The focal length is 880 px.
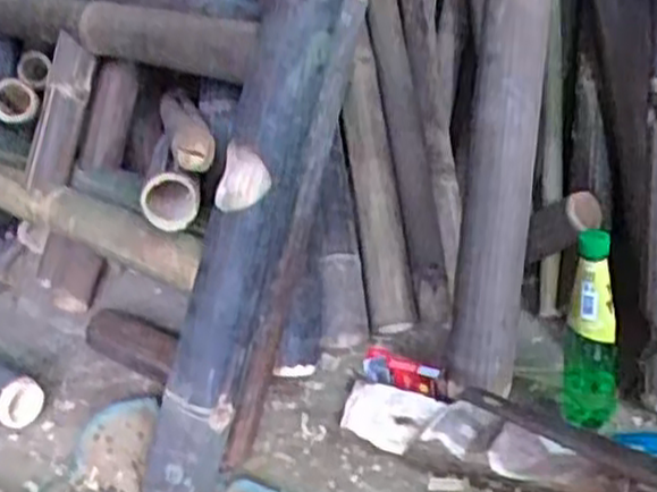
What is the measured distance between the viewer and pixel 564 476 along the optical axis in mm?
822

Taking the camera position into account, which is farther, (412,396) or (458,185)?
(458,185)

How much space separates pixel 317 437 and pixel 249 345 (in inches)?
6.48

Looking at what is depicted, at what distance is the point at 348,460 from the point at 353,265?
0.905ft

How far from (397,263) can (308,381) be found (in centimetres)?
19.5

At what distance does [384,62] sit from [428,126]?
0.11 meters

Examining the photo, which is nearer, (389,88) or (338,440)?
(338,440)

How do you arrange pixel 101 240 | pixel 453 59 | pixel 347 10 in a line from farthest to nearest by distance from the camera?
pixel 453 59 > pixel 101 240 > pixel 347 10

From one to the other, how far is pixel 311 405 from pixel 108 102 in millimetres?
438

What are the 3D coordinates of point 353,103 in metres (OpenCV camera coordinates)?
(0.033, -0.191, 1.176)

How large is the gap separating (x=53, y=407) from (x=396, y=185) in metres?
0.51

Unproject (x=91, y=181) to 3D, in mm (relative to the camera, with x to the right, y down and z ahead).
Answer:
(-283, -77, 1056)

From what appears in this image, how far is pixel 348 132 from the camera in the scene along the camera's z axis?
117.0 cm

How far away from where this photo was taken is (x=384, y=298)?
43.43 inches

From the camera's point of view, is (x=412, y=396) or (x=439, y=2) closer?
(x=412, y=396)

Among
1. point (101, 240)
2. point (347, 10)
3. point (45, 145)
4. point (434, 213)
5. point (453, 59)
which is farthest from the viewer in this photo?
point (453, 59)

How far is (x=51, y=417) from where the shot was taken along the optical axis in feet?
3.33

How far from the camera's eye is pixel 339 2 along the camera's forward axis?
82.3 cm

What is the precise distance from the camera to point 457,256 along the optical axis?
1.14 metres

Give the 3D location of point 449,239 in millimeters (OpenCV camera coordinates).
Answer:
(161, -8, 1160)

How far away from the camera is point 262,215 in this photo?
81.1 centimetres

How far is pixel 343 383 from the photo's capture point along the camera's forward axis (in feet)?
3.46

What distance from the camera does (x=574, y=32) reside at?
1176mm
